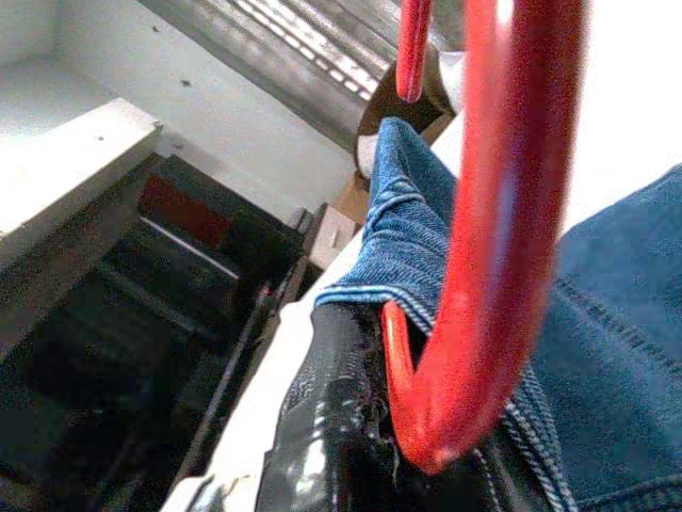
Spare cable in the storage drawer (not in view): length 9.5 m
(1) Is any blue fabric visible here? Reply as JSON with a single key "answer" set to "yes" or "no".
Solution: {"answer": "yes"}
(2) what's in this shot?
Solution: A tilted close-up of glossy red curved hooks by blue denim and a shiny black item, with a white wall, slatted blinds and dark furniture behind.
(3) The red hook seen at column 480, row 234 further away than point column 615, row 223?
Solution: No.
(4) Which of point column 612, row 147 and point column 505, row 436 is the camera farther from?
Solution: Point column 612, row 147.
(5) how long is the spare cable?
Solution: 9.5 m
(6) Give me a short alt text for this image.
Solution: Red curved gripper near blue jeans
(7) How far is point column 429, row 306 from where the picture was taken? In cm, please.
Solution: ~7.2 cm.
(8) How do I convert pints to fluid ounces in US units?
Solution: Multiply the number of US pints by 16 to get US fluid ounces.
